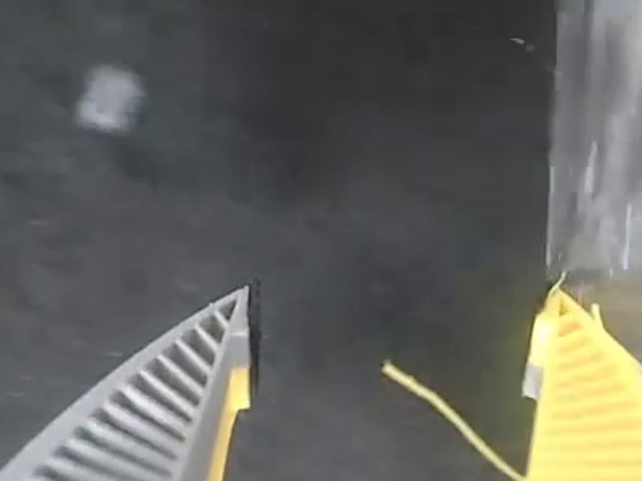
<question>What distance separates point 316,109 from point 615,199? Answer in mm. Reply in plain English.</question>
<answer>Looks like 66 millimetres.</answer>
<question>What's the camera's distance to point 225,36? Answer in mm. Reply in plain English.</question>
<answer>The depth is 143 millimetres.</answer>
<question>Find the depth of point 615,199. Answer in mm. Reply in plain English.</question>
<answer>The camera is 153 millimetres from point 615,199.</answer>
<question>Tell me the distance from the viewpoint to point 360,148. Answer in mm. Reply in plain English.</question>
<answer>That's 151 millimetres.</answer>
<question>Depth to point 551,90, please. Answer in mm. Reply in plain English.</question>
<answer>The depth is 145 millimetres.</answer>
